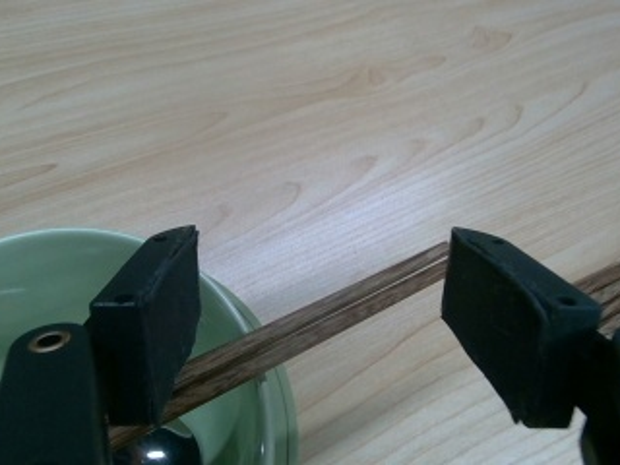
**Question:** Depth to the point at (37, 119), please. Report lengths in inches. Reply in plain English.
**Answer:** In camera coordinates, the point at (37, 119) has a depth of 8.8 inches.

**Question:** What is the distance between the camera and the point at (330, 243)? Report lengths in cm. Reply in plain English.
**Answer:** The point at (330, 243) sits 21.7 centimetres from the camera.

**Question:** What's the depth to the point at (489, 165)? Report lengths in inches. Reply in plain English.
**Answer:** In this image, the depth of the point at (489, 165) is roughly 10.2 inches.

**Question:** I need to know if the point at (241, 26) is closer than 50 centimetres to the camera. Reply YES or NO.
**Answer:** YES.

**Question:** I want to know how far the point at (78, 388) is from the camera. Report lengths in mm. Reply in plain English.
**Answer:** The camera is separated from the point at (78, 388) by 54 millimetres.

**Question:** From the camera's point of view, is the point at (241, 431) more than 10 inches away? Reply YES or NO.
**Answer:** NO.

